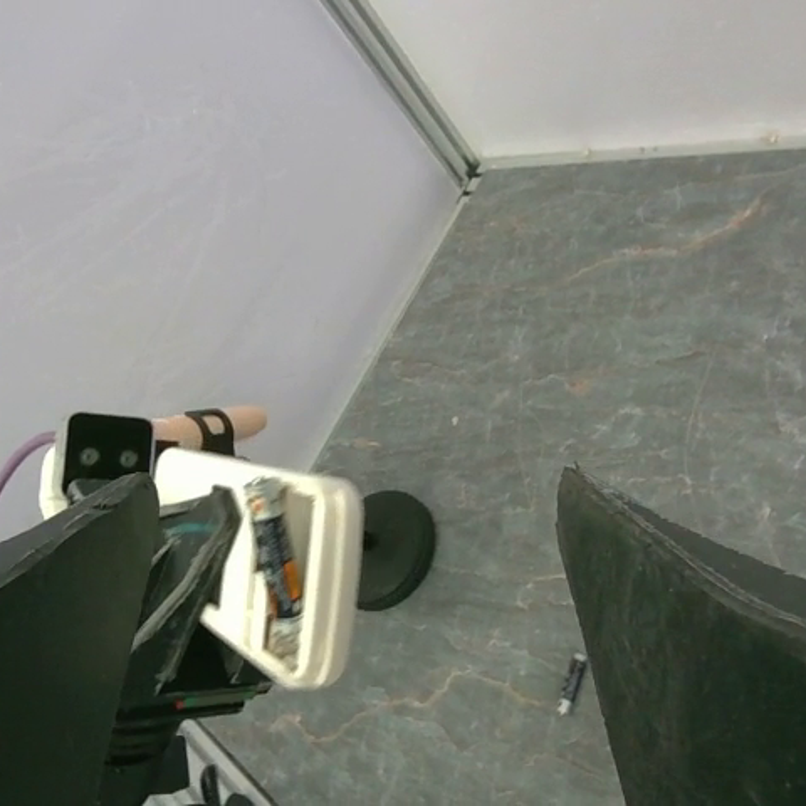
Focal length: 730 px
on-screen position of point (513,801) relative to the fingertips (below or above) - below
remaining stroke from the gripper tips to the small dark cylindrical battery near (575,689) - 8.6 cm
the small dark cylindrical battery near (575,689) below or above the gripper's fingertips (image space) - below
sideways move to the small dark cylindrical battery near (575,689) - 15.3 cm right
